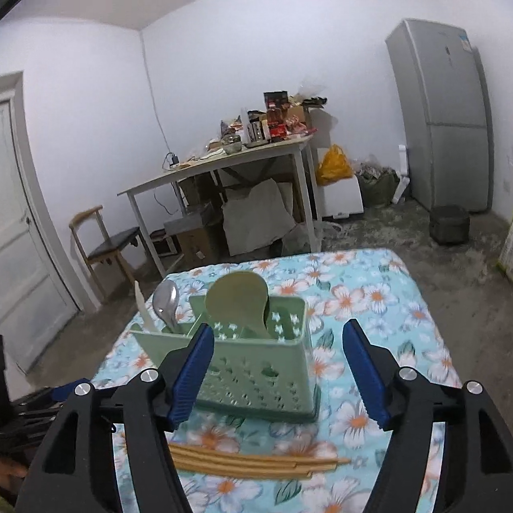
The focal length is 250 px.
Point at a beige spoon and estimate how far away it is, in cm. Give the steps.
Position in the image: (239, 301)
Opposite edges: (205, 308), (268, 303)
Apparent size = √((268 − 205)² + (308 − 303)²) = 63 px
Physical size ≈ 5.9 cm
Depth = focal length × physical size ÷ apparent size = 250 × 5.9 ÷ 63 = 23.4 cm
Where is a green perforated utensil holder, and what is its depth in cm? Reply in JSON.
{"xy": [254, 362], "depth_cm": 19.1}
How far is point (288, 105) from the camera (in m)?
1.738
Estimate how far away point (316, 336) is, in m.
0.339
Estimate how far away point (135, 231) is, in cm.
160.7
